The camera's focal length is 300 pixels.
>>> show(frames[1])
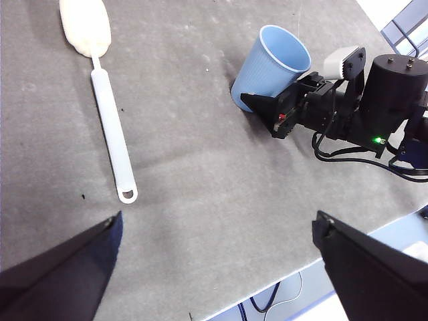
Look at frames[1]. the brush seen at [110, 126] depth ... 333 mm
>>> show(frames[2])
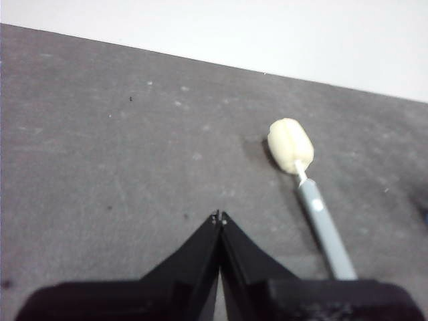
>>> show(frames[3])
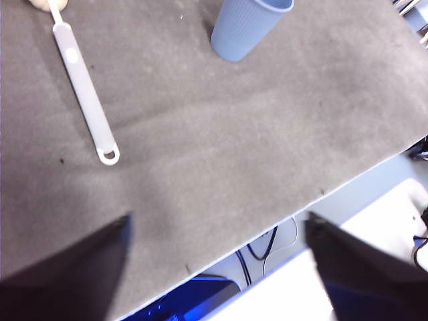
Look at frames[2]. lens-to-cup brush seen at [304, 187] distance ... 359 mm
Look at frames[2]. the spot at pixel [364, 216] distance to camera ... 373 mm
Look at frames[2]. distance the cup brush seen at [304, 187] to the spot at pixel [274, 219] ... 61 mm
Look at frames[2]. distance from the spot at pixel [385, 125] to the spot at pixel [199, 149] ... 466 mm
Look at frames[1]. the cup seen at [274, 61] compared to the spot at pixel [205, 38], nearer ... the cup seen at [274, 61]
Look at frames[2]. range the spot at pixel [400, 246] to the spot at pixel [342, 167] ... 150 mm
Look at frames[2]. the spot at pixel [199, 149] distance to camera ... 406 mm
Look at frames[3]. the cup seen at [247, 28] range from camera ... 360 mm
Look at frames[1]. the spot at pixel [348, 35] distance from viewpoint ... 777 mm
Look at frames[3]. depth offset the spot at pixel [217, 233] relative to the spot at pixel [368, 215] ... -113 mm
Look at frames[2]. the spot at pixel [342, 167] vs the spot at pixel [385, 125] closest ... the spot at pixel [342, 167]
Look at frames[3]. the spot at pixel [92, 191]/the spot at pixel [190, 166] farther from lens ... the spot at pixel [190, 166]
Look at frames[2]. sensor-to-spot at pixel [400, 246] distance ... 342 mm
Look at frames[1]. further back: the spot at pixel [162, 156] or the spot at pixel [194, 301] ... the spot at pixel [162, 156]
